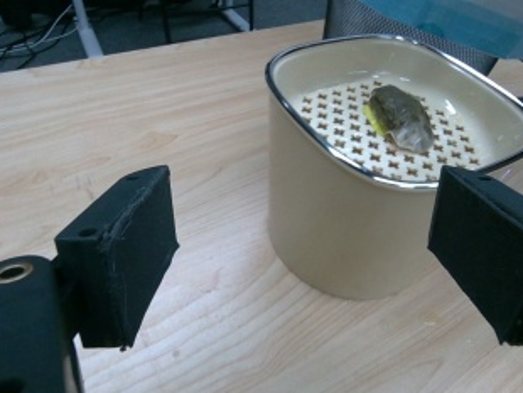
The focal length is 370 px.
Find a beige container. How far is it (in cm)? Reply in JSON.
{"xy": [351, 186], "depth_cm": 17.9}
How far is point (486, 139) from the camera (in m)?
0.24
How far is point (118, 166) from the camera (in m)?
0.33
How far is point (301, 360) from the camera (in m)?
0.23
